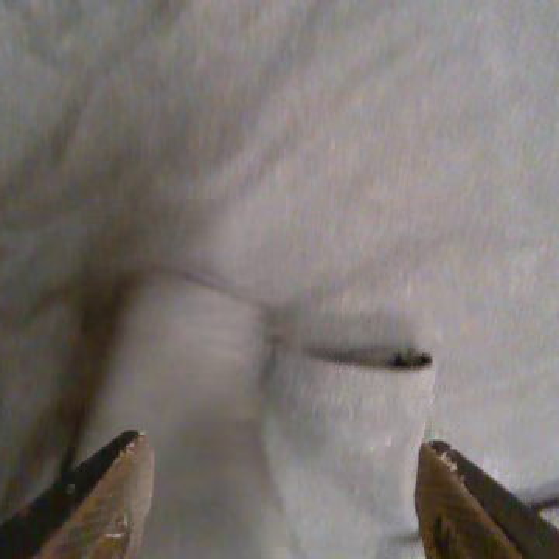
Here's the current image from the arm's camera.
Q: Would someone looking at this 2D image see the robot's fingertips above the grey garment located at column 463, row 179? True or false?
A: False.
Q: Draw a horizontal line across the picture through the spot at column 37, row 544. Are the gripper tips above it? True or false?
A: True.
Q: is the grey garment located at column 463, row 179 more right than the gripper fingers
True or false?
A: True
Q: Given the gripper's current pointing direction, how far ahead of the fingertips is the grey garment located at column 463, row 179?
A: The grey garment located at column 463, row 179: 0.122 metres.
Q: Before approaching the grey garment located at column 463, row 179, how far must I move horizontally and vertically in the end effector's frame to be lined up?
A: You'd move 0.069 metres right and 0.022 metres up.
